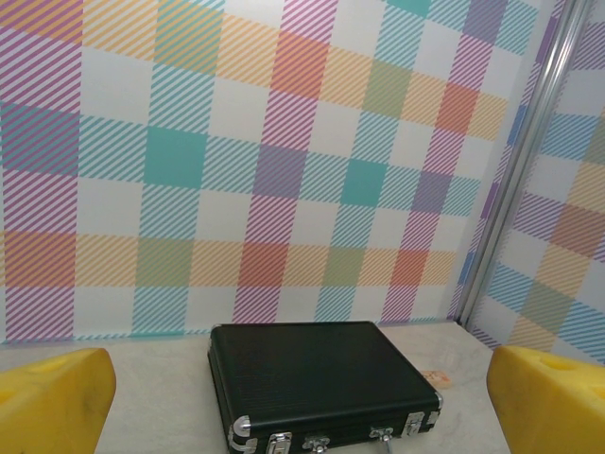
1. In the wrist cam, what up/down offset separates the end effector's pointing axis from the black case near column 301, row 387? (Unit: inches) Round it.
down: 13
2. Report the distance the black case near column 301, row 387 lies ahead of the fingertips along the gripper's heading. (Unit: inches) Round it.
11
